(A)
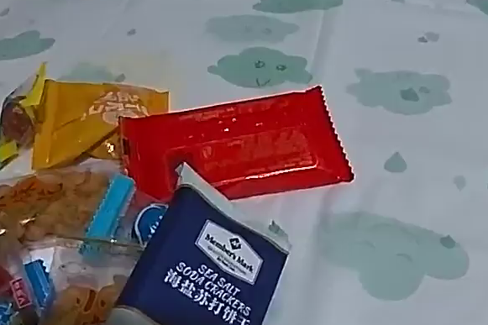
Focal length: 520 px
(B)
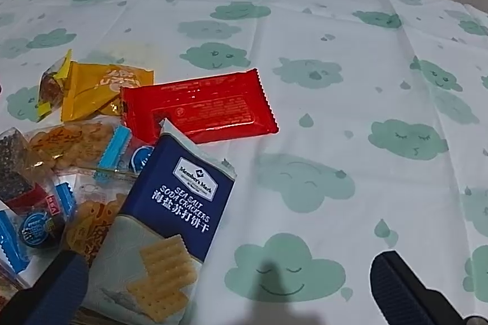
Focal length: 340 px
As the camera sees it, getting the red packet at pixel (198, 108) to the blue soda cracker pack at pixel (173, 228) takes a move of 7 mm left, 74 mm down and 73 mm back.
